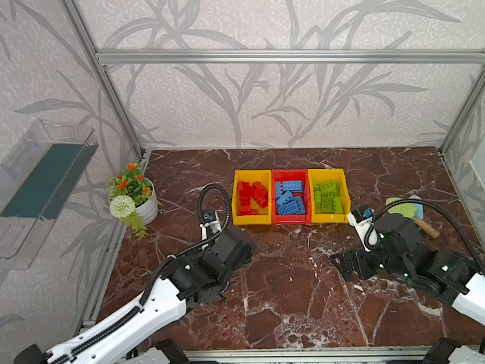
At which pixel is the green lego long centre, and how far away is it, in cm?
(323, 203), 104.4 cm
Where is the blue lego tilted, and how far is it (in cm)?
(288, 204), 103.3 cm
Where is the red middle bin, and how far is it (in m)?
(279, 176), 1.112 m
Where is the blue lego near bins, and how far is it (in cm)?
(286, 185), 108.5 cm
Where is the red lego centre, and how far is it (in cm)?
(246, 192), 104.0 cm
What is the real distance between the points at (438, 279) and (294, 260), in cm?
48.9
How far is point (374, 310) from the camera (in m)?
0.856
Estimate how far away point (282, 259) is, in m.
0.949
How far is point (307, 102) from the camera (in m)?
1.120
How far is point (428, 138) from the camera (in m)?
1.243
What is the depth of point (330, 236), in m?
0.996
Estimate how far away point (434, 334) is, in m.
0.817
